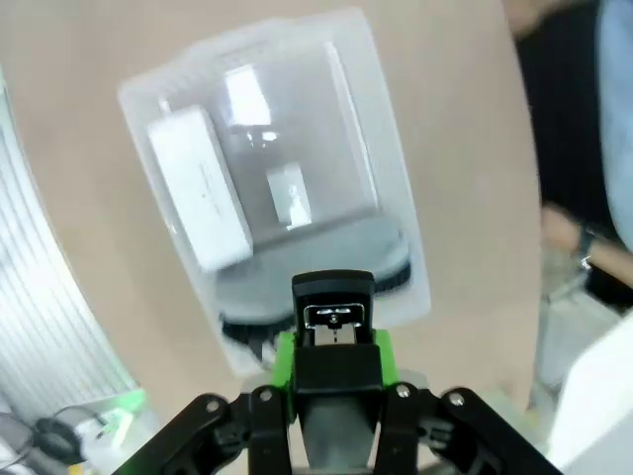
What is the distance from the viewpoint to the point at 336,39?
0.312 meters

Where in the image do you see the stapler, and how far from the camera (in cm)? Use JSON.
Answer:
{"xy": [333, 298], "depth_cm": 14.0}

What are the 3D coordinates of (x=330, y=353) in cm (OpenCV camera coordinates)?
(0.5, 3.8, 11.9)

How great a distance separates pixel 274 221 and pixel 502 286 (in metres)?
0.329

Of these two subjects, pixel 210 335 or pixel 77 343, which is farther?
pixel 77 343

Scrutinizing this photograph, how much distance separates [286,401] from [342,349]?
2.7 centimetres

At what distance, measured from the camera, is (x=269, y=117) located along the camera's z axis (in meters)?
0.338

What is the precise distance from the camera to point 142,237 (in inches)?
14.02

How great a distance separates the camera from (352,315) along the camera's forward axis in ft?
0.462

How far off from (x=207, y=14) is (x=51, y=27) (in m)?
0.187

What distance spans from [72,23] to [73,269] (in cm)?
28.4

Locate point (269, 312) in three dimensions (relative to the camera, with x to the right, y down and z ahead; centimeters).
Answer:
(-4.0, 5.7, 29.8)

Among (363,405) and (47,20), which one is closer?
(363,405)

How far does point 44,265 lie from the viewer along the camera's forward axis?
0.468m

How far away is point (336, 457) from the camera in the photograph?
0.124 m

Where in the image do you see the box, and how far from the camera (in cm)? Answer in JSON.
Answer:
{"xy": [199, 182], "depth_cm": 27.8}

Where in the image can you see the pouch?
(316, 264)

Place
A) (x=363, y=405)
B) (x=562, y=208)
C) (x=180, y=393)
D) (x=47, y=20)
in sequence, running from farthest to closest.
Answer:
(x=562, y=208)
(x=180, y=393)
(x=47, y=20)
(x=363, y=405)

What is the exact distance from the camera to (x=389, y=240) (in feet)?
1.076

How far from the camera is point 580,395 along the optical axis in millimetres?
607
